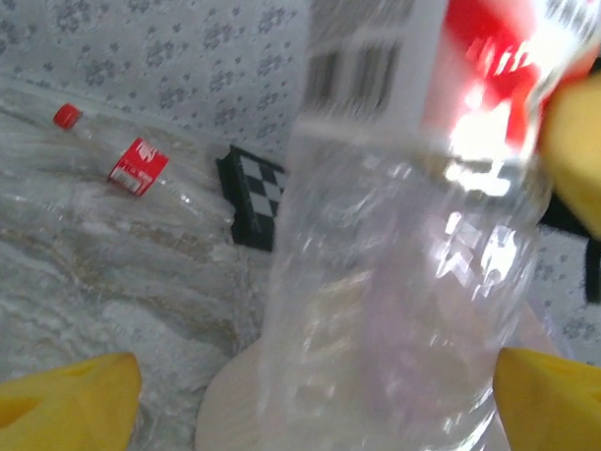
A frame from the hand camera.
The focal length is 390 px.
### In terms of distance from the camera, does the spot at <65, 253> exceed the spot at <156, 51>? Yes or no?
No.

### How far back from the lens is the spot at <563, 154>, in mm?
88 millimeters.

### Find the depth of the spot at <260, 277>. Use mm.
595 millimeters.

### the depth at the spot at <168, 195>, in mm?
555 millimeters.

### Which object, the spot at <54, 379> or the spot at <216, 210>, has more distance to the camera?
The spot at <216, 210>.

### Not the pixel distance, the real one: how far is the spot at <156, 51> from the spot at <260, 277>, in mm?
362 millimeters.

